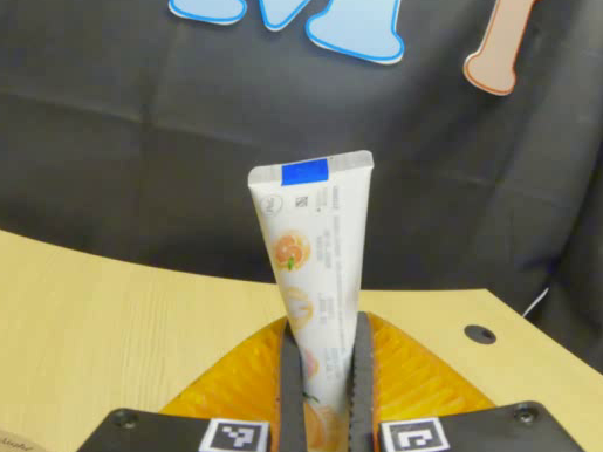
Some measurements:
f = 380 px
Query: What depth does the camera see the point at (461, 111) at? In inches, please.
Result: Its depth is about 25.7 inches.
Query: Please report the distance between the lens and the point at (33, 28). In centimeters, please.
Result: It's about 42.2 centimeters away.
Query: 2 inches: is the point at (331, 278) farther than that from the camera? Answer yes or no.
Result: yes
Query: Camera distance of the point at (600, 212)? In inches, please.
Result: The camera is 29.8 inches from the point at (600, 212).
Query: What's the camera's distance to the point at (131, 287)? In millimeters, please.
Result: The depth is 457 millimeters.
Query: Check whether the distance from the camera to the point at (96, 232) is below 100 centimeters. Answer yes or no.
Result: yes
